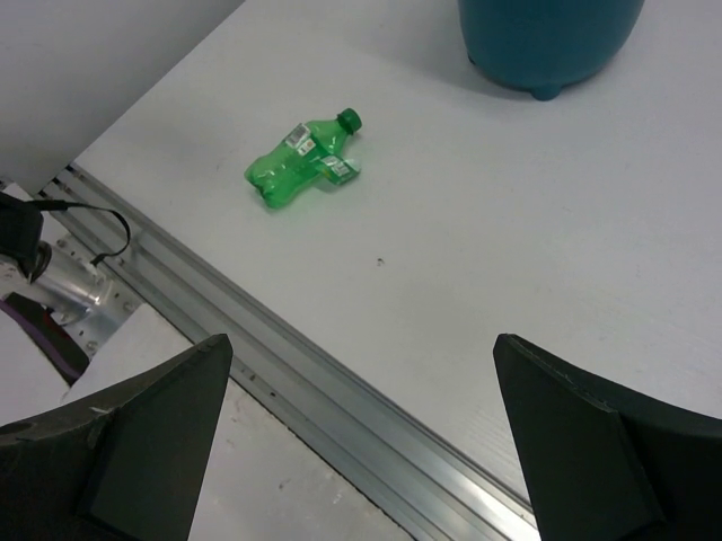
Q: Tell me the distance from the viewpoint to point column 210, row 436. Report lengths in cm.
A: Approximately 13.2 centimetres
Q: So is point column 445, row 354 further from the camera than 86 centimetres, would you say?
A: No
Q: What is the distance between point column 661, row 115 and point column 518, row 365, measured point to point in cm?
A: Approximately 51.7 centimetres
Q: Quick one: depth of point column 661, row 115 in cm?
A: Approximately 49.9 centimetres
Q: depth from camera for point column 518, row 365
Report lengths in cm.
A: Approximately 12.6 centimetres
